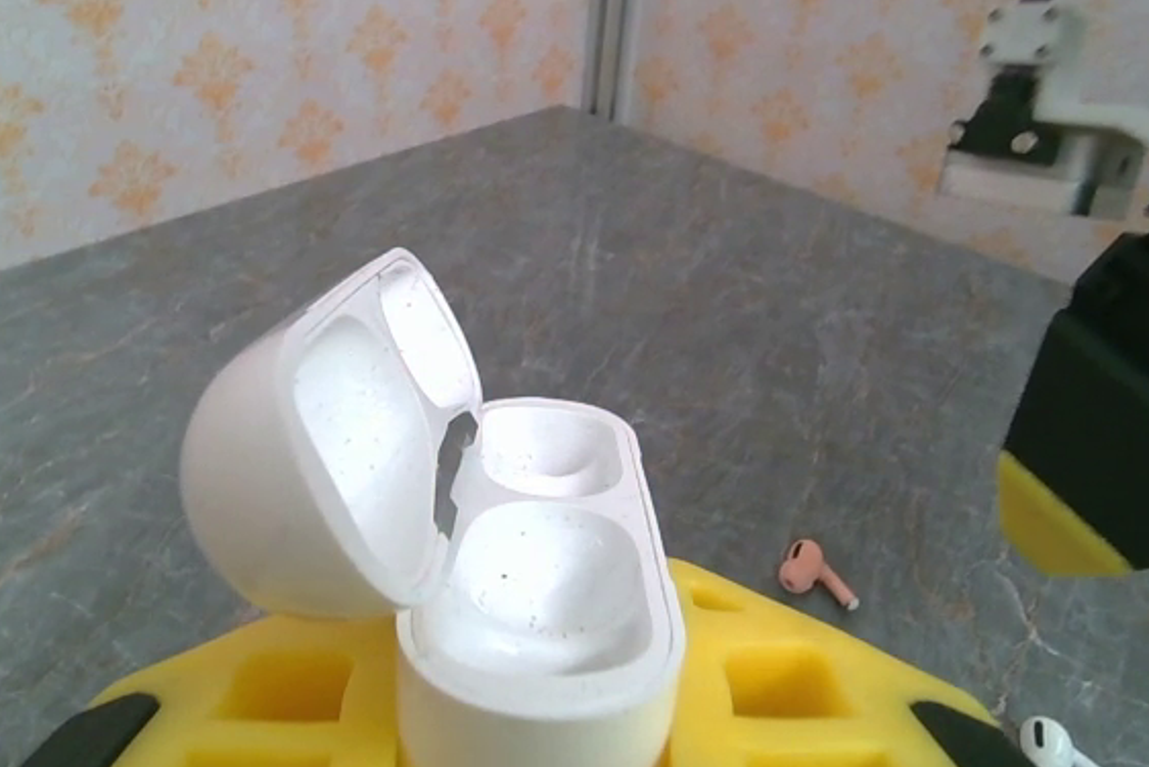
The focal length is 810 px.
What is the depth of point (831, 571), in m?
0.333
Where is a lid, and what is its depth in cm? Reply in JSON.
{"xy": [309, 459], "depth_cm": 4.9}
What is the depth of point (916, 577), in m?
0.340
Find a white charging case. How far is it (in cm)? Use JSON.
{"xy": [540, 626], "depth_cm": 6.2}
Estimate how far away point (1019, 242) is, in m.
0.639
